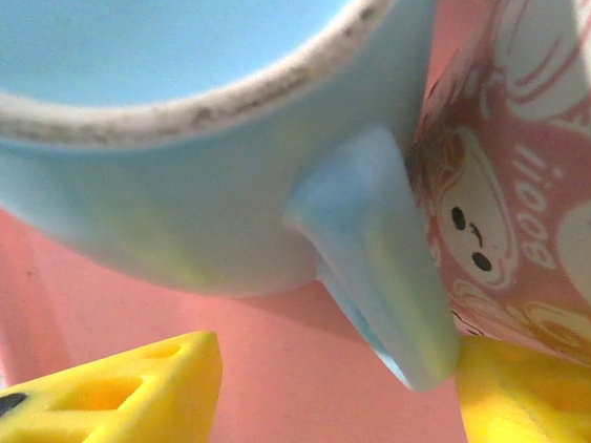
To put a marker next to the handle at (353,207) on the side farthest from the blue mug, should it go on the left or right of the handle in the photo? Right
If some code reports x(the blue mug) < x(the handle) for this photo, which way across the image, left or right, does its x-axis run? Right
Compared with the blue mug, does the handle have more room between it and the photo's top edge? Yes
